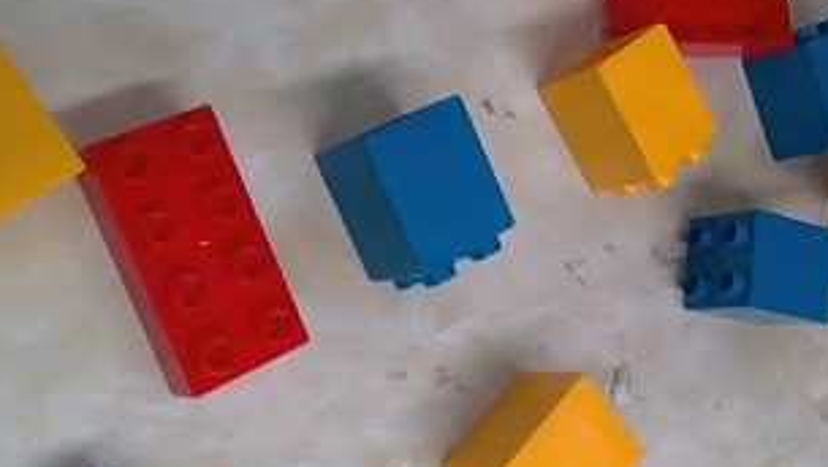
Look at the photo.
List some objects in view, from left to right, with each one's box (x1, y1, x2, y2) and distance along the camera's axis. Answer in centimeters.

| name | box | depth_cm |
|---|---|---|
| red toy block | [81, 106, 309, 396] | 24.9 |
| blue toy block | [318, 95, 513, 291] | 27.1 |
| yellow toy block | [540, 27, 717, 195] | 31.4 |

